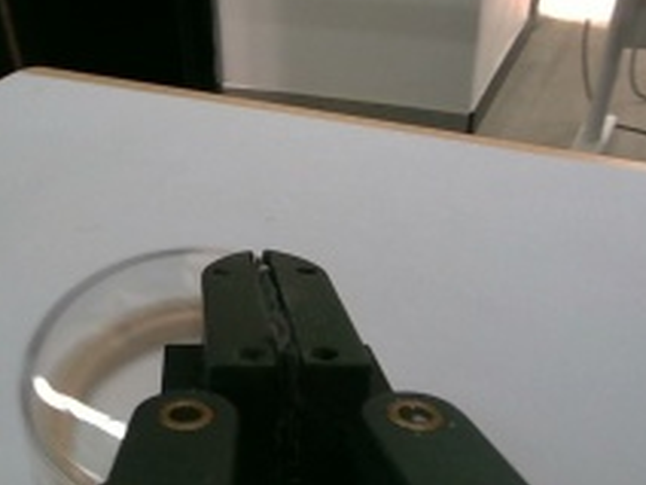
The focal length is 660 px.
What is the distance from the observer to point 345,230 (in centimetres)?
37.8

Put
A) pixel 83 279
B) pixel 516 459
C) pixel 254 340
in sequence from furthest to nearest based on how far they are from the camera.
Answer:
pixel 83 279, pixel 516 459, pixel 254 340

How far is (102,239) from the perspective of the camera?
37.3 cm

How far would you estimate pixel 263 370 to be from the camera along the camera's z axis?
8.1 centimetres

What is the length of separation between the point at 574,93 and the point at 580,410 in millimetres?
1938

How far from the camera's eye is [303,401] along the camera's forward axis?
82mm

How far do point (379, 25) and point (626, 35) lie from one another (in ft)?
1.771

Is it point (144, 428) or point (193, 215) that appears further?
point (193, 215)

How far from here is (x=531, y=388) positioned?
28.4 centimetres

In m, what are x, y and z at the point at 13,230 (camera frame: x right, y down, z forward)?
(-0.189, -0.008, 0.381)

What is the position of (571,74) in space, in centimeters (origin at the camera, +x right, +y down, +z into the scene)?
(72.5, -49.9, 215.9)

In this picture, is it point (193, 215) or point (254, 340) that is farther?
point (193, 215)

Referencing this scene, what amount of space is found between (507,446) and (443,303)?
8.3cm

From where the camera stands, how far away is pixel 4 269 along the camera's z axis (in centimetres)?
34.8

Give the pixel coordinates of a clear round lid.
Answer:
[92,361]

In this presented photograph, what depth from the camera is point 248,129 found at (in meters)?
0.484

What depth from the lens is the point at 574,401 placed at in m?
0.279

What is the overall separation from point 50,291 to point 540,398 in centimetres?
23.8
